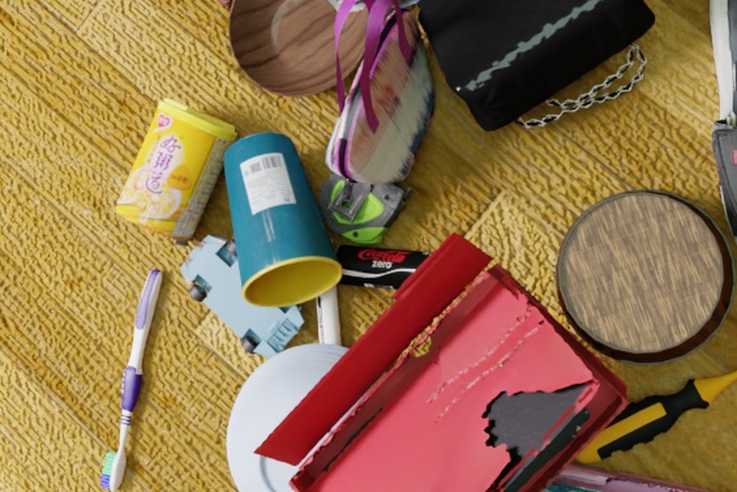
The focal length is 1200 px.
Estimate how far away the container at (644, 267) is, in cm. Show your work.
Edge pixels: (555, 277), (734, 277)
Actual span ≈ 12.3 cm
Span in pixels = 734 - 555 = 179 px
Distance = focal length · actual span / span in pixels = 1200 · 12.3 / 179 = 82.5 cm
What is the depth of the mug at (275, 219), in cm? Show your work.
Edge pixels: (267, 132), (295, 305)
Actual span ≈ 13.6 cm
Span in pixels = √((295 - 267)² + (305 - 132)²) = 175 px
Distance = focal length · actual span / span in pixels = 1200 · 13.6 / 175 = 93.3 cm
